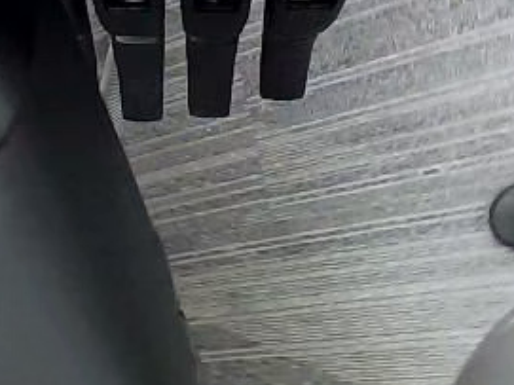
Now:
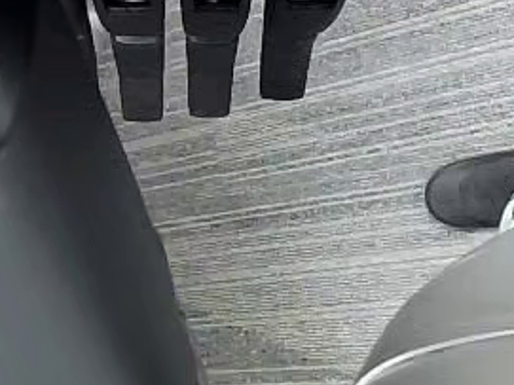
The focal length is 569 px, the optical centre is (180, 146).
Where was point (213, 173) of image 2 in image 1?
[259, 198]
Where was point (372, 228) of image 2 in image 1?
[432, 253]
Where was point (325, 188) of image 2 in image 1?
[379, 212]
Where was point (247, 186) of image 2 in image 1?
[295, 211]
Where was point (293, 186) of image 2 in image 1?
[344, 211]
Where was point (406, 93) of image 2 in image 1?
[464, 111]
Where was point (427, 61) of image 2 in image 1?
[485, 76]
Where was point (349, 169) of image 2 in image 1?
[405, 192]
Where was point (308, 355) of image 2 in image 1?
out of view
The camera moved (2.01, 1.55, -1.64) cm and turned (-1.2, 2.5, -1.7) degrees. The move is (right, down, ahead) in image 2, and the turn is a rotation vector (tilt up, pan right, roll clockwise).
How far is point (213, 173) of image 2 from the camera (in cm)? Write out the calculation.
In image 1: (259, 198)
Lens distortion: small
With the camera's turn undone = (259, 198) rotated by (1.2, -2.5, 1.7) degrees = (232, 188)
Disparity in x = 232 - 213 = 19 px
Pixels from centre = 232 - 180 = 52 px
Depth = (focal length * move right - pixels from centre * move ahead) / disparity = (569 * 2.01 - 52 * (-1.64)) / 19 = (1143.69 - (-85.28)) / 19 = 1228.97 / 19 = 64.7 cm
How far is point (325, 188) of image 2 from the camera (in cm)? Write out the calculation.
In image 1: (379, 212)
Lens distortion: small
With the camera's turn undone = (379, 212) rotated by (1.2, -2.5, 1.7) degrees = (349, 205)
Disparity in x = 349 - 325 = 24 px
Pixels from centre = 349 - 180 = 169 px
Depth = (focal length * move right - pixels from centre * move ahead) / disparity = (569 * 2.01 - 169 * (-1.64)) / 24 = (1143.69 - (-277.16)) / 24 = 1420.85 / 24 = 59.2 cm
